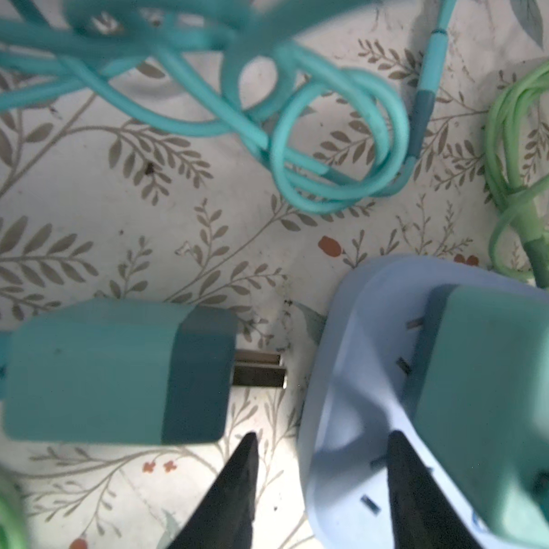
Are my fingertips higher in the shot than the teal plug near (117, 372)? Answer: no
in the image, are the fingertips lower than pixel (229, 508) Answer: no
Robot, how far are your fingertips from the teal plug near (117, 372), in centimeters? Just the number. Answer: 6
